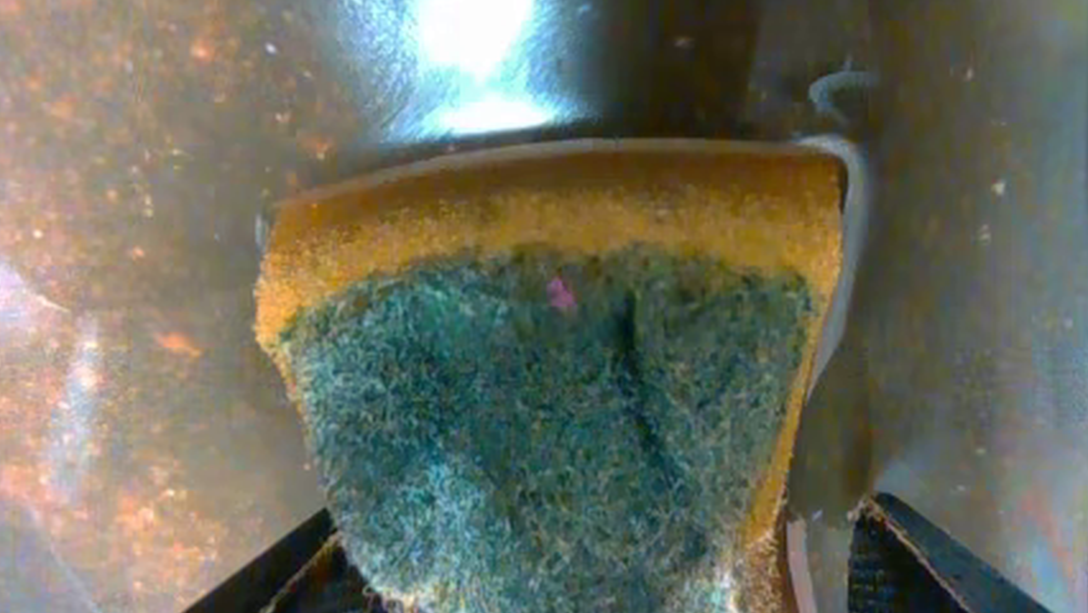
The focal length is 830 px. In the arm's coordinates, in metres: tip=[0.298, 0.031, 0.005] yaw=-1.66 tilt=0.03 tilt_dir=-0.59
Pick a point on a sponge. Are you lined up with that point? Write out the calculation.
Sponge: pixel (540, 315)
Spot straight below the gripper: (614, 535)
Error right in the picture ~ -0.007 m
Error up in the picture ~ 0.034 m
Picture right, in the arm's axes = (cos(yaw), sin(yaw)) = (cos(-1.66), sin(-1.66)) = (-0.089, -0.996)
Picture up, in the arm's axes = (-sin(yaw), cos(yaw)) = (0.996, -0.089)
Move = error right * picture right + error up * picture up = -0.007 * (-0.089, -0.996) + 0.034 * (0.996, -0.089) = (0.034, 0.004) m
Target = tip + move = (0.298, 0.031) + (0.034, 0.004) = (0.332, 0.035) m
Distance to move = sqrt(0.034**2 + 0.004**2) = 0.034 m
Lined up (within 0.02 m)? 0.034 >= 0.02, so no
